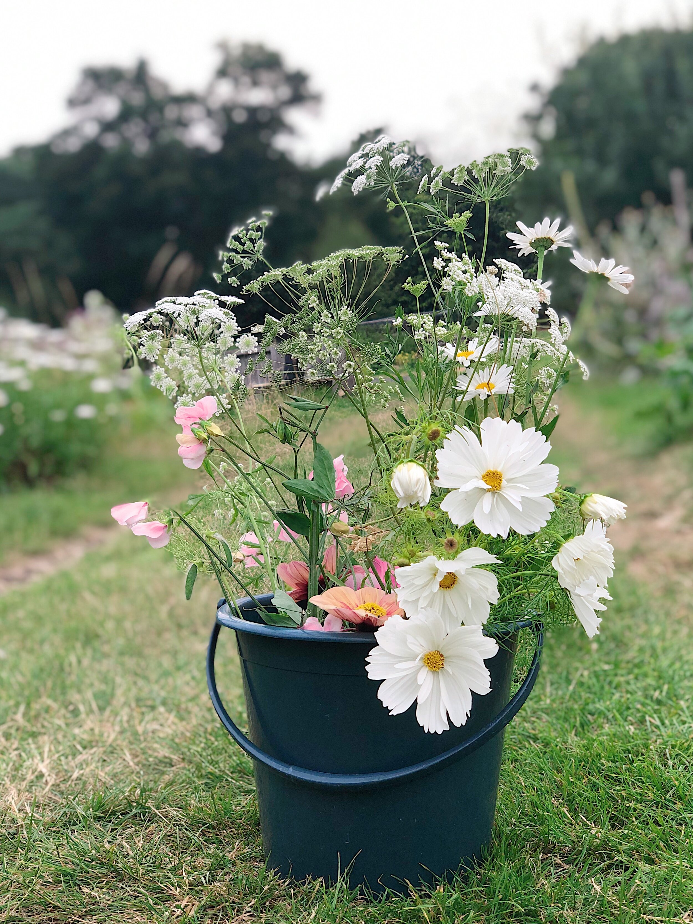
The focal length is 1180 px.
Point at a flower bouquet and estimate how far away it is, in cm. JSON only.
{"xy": [429, 452], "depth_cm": 101.4}
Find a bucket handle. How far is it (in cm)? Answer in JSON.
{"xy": [384, 774], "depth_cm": 100.4}
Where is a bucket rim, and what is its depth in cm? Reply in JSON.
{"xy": [310, 635], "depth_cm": 97.8}
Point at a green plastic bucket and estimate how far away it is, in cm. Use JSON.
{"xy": [362, 758], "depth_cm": 101.2}
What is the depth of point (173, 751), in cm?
137.4
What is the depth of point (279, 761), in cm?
105.0
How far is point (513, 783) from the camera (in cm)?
122.5
